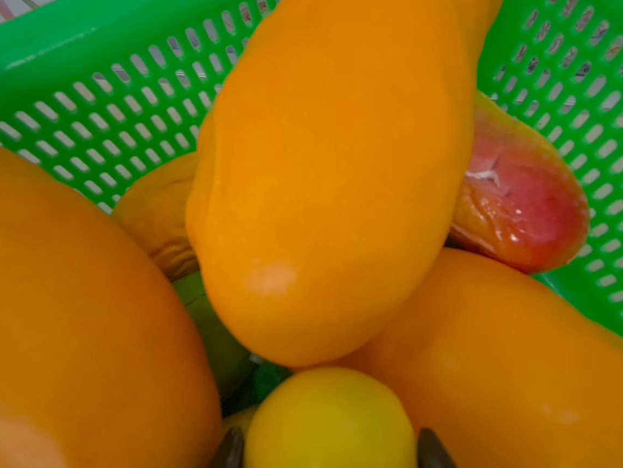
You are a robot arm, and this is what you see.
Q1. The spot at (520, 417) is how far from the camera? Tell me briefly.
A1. Looks like 87 mm.

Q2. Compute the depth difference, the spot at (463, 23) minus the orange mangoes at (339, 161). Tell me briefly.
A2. Roughly 22 mm.

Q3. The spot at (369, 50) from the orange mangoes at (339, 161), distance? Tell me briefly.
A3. Around 27 mm, point to point.

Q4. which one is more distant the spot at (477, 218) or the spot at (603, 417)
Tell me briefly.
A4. Probably the spot at (477, 218).

